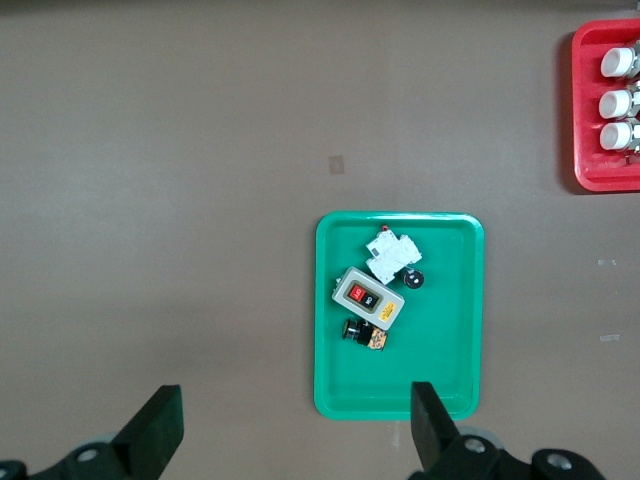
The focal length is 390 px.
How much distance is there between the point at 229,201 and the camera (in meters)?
0.623

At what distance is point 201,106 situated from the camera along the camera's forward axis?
61.5 centimetres

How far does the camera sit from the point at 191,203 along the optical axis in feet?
2.042

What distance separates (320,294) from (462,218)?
0.252 m

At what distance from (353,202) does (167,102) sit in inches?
13.27

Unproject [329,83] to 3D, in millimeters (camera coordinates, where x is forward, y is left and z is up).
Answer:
(617, -10, 257)

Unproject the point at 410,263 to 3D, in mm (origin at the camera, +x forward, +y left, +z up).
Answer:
(600, -135, -30)

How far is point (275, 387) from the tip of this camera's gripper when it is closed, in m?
0.509

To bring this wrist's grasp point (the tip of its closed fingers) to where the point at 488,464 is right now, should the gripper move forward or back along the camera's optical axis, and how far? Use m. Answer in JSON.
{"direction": "back", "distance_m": 0.068}

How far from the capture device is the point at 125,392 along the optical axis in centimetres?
63.5

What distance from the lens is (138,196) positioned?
2.036ft

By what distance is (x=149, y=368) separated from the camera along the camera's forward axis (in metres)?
0.634

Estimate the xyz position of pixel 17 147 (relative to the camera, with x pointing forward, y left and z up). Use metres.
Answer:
(0.614, 0.489, 0.155)

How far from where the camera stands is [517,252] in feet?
2.084

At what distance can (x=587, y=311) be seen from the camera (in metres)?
0.642

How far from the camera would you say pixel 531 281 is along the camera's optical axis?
0.638 metres

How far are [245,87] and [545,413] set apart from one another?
0.733 metres

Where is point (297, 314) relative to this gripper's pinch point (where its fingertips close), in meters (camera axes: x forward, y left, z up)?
(0.469, 0.032, -0.052)

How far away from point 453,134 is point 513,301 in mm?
292

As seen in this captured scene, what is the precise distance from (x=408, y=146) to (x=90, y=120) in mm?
511

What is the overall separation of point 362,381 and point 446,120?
1.465ft

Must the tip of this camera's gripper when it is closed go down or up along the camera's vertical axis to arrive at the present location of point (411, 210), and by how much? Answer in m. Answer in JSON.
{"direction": "up", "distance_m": 0.117}
